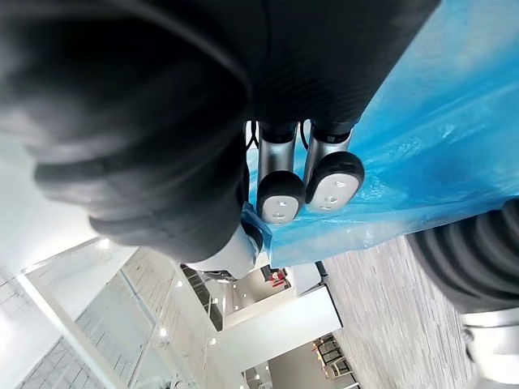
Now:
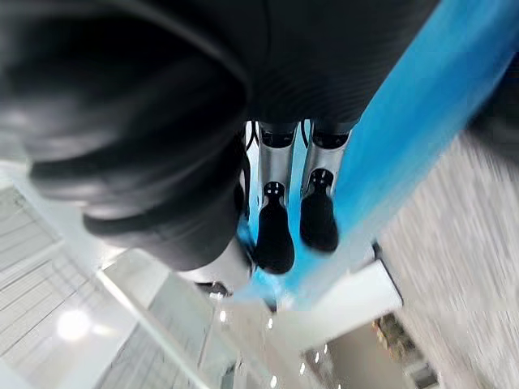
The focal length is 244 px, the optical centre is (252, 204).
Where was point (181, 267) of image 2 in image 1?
on the gripper
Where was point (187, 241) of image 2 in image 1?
on the gripper
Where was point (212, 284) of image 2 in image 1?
on the gripper
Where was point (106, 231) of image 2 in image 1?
on the gripper
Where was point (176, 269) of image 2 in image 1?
on the gripper
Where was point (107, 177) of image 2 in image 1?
on the gripper
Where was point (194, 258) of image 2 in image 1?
on the gripper
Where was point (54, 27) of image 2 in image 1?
on the gripper
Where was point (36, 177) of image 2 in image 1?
on the gripper
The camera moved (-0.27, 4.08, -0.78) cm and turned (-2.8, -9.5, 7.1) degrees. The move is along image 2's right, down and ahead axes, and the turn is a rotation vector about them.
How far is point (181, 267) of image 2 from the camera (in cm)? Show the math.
Same point in image 1: it moves with the camera, so can't triangulate
Depth ≈ 9.2 cm
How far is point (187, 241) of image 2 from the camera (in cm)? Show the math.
Same point in image 1: it moves with the camera, so can't triangulate
Depth ≈ 7.5 cm
